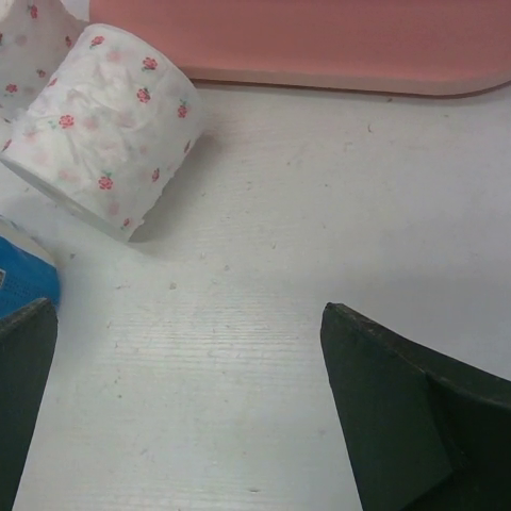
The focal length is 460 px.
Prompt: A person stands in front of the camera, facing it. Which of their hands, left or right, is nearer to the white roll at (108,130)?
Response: right

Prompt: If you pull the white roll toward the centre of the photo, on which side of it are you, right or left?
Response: right

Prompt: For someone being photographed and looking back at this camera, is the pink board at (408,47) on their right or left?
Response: left

